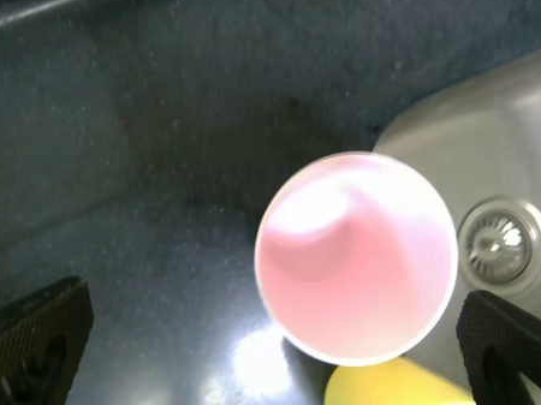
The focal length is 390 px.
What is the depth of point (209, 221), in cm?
22.8
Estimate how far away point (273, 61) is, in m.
0.241
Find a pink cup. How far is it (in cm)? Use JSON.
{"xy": [363, 314], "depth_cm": 17.0}
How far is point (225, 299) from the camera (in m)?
0.225
